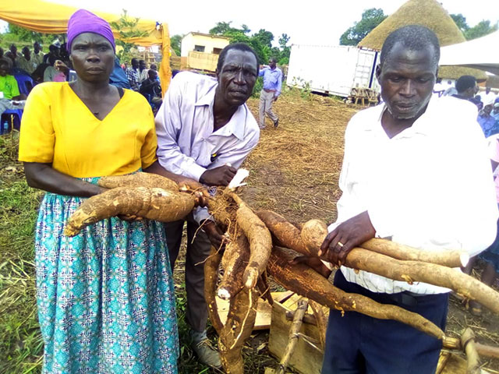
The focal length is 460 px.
Input: How far away from the viewer does the man's dark trousers @ (191, 268) sit?
Output: 2.03 meters
